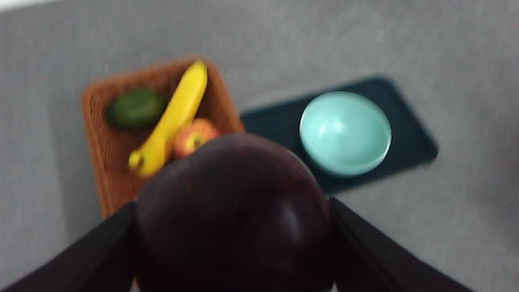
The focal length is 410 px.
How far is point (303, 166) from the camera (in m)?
0.111
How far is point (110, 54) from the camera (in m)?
0.706
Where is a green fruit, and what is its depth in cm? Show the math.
Position in the image: (135, 108)
Opposite edges: (105, 116), (166, 101)
Size in pixels = √((166 − 105)² + (116 − 101)²) = 63 px
Physical size ≈ 8.7 cm
Distance = focal length × physical size ÷ size in pixels = 410 × 8.7 ÷ 63 = 56.6 cm
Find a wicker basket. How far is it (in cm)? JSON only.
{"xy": [109, 156], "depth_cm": 55.3}
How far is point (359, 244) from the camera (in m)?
0.093
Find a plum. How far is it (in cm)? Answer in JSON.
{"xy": [231, 231], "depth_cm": 9.1}
